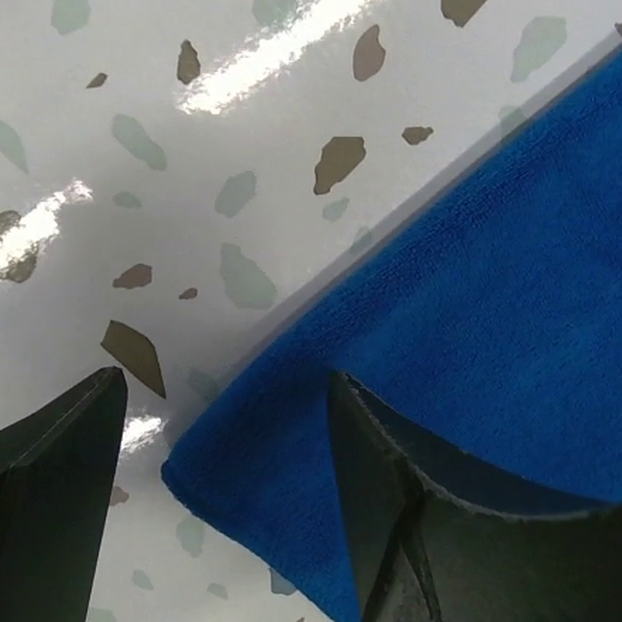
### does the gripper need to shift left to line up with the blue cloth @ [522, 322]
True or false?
False.

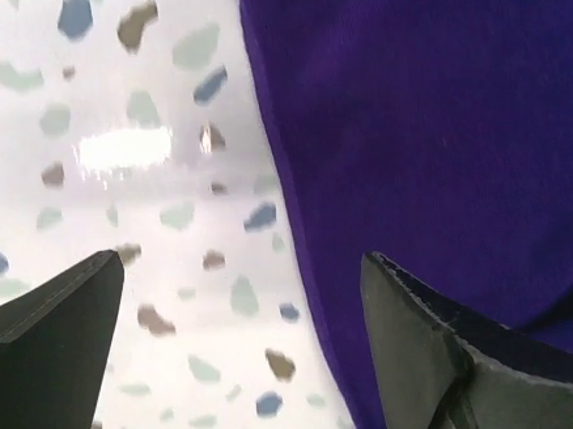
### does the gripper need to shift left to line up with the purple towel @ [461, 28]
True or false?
False.

